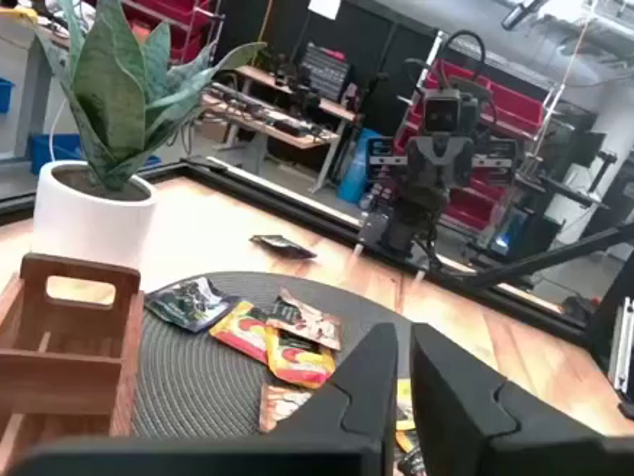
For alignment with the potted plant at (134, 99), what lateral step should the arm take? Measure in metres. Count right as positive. -0.180
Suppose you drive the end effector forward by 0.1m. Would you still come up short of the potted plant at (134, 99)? yes
